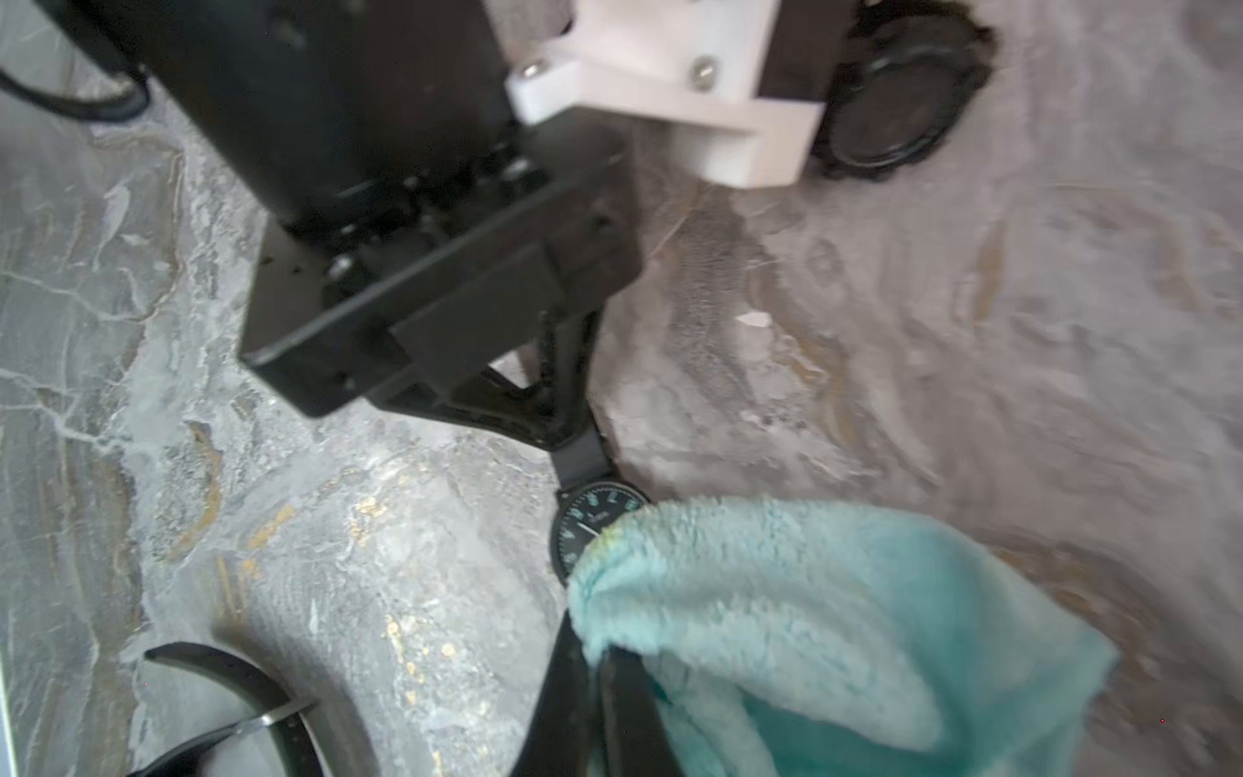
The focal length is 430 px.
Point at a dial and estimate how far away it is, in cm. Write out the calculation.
Pixel: (597, 503)
Edge pixels: (551, 552), (625, 483)
Size in the image = √((625 - 551)² + (552 - 483)²) = 101 px
True size ≈ 3.5 cm
Distance from the camera = focal length × true size / size in the image = 430 × 3.5 / 101 = 14.9 cm
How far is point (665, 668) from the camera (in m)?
0.08
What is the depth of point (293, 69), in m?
0.06
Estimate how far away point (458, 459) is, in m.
0.18
